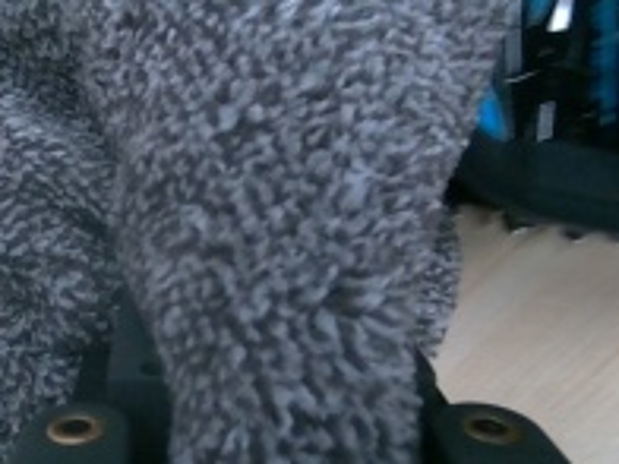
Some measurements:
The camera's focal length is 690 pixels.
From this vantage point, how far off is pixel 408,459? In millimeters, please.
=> Roughly 66 mm
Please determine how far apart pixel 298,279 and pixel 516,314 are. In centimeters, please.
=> Roughly 7.6 cm
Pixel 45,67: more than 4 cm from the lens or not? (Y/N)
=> Y
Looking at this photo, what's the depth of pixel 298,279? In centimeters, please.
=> Roughly 6.8 cm
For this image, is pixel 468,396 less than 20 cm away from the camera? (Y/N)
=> Y
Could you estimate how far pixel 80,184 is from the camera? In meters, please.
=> Roughly 0.087 m
